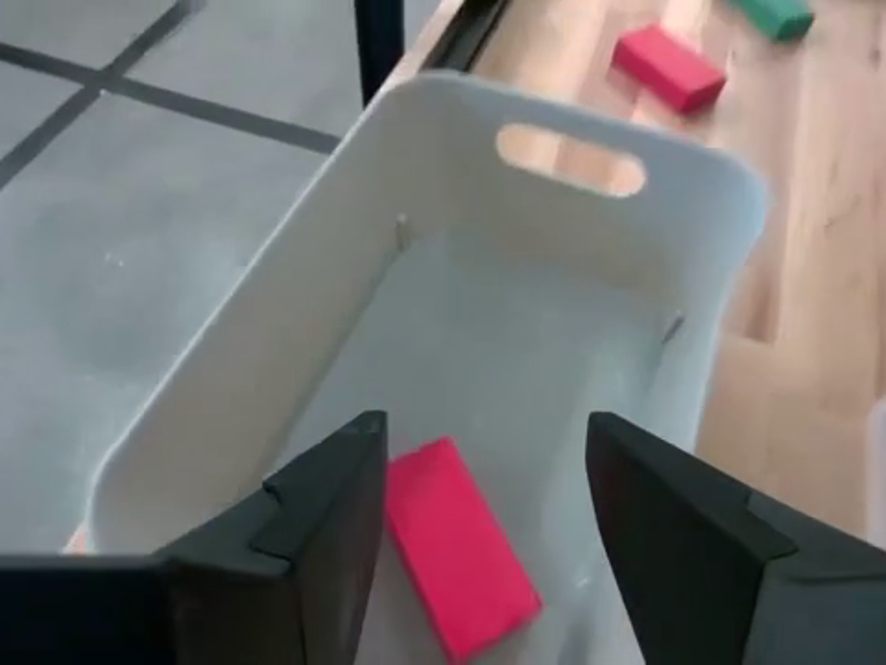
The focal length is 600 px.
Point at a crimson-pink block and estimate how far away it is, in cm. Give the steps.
Pixel: (458, 547)
Endpoints: (409, 571), (498, 523)
Span in the image = √((498 - 409)² + (571 - 523)²) = 101 px
True span ≈ 3.0 cm
Depth = focal length · true span / span in the image = 600 · 3.0 / 101 = 17.8 cm
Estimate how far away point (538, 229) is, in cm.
25.6
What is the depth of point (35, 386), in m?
1.162
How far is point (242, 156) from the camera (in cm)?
149.8
